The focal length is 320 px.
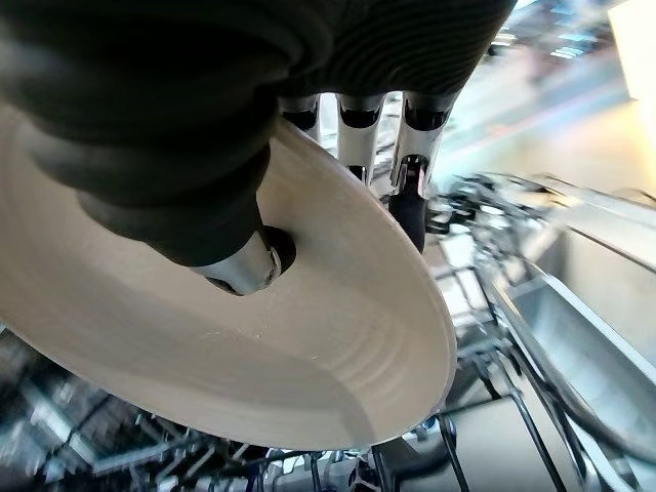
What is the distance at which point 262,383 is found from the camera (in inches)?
7.66

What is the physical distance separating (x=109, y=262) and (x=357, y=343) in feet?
0.436

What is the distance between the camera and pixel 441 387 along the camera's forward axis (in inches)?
5.95

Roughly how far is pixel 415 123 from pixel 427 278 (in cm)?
6.1

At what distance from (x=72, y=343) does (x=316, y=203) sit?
0.164 meters

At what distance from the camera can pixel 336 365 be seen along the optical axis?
0.566ft

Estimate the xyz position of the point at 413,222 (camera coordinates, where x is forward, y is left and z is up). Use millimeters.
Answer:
(152, -48, 18)

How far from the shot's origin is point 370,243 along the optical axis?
0.353 feet

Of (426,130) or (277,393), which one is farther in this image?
(277,393)

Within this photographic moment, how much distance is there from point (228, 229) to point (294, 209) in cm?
3.9

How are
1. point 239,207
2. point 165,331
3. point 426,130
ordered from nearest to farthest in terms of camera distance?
point 239,207
point 426,130
point 165,331

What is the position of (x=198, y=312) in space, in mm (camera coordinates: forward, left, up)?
(179, 63, -28)

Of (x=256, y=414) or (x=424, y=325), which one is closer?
(x=424, y=325)

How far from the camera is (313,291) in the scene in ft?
0.494

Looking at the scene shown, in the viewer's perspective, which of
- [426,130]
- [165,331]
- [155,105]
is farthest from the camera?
[165,331]

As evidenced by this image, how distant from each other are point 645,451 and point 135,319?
1.112ft

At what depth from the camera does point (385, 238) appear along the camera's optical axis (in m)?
0.101

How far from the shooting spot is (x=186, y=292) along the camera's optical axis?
173 mm

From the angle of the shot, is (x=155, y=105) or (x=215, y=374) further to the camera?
(x=215, y=374)

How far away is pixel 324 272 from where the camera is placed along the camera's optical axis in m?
0.138

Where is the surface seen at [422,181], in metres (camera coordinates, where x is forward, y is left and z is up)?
(0.147, -0.050, 0.036)

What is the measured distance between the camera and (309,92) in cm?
9.8

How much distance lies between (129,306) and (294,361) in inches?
3.78
